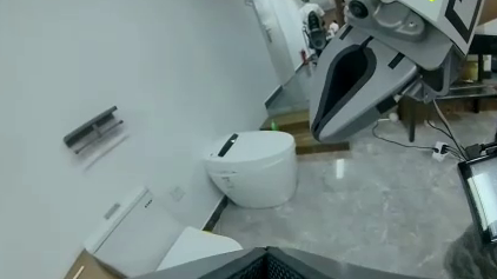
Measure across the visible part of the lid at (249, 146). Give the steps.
Real size ≈ 58.3 cm
Edge pixels: (211, 150), (293, 142)
Apparent size = sqrt((293 - 211)^2 + (150 - 142)^2) = 82 px
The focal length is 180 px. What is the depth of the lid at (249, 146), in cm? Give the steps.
Depth = focal length * real size / apparent size = 180 * 58.3 / 82 = 128.0 cm
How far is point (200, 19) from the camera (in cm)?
135.0
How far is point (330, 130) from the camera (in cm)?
14.8
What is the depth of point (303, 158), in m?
1.714
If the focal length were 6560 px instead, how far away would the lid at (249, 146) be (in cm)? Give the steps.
Depth = focal length * real size / apparent size = 6560 * 58.3 / 82 = 4664.0 cm
